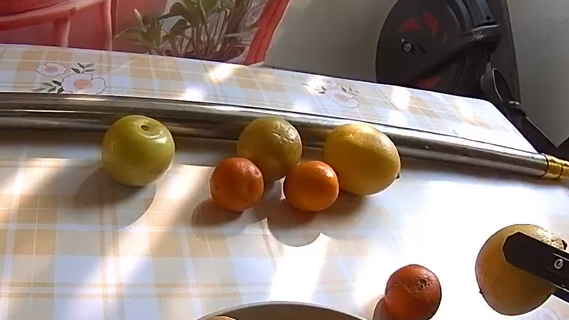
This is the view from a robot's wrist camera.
For the longest reach from an image edge to the green-yellow fruit at (139, 151), should the arm enter from the left or right edge? Right.
Which would a vertical shutter slit moving right-to-left across the frame expose last, the green-yellow fruit at (139, 151) or the lemon? The green-yellow fruit.
If the lemon is tapped gently on its left side as the camera sees it, so it shifts a bit, are the mottled yellow fruit at (269, 149) and the lemon closer together or further apart afterwards? Further apart.
Of the mottled yellow fruit at (269, 149) or the small orange at (413, 294), which one would someone be wrong to call the one on the left in this photo? The small orange.
